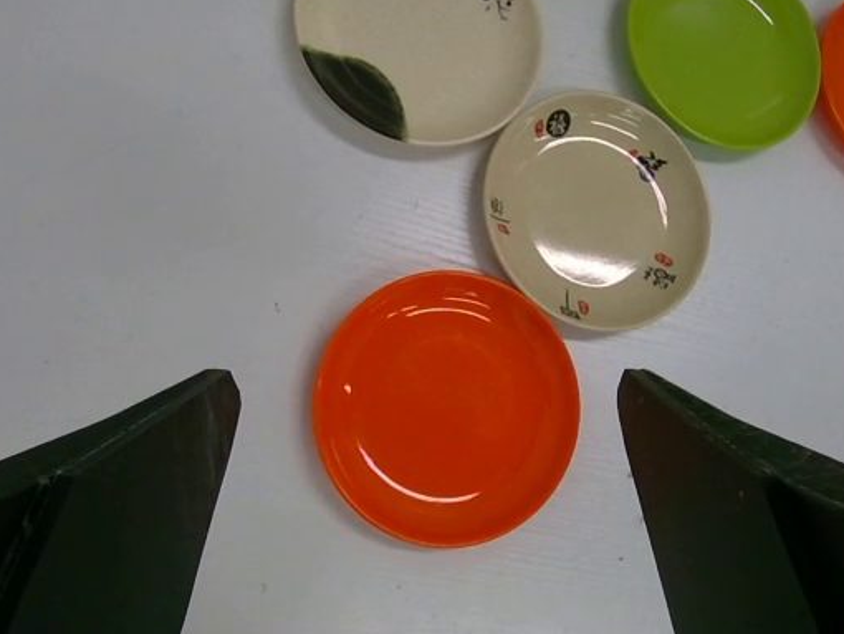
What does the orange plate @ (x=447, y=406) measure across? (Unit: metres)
0.15 m.
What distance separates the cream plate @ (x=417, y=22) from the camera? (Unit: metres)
0.39 m.
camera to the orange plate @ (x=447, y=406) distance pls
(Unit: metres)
0.36 m.
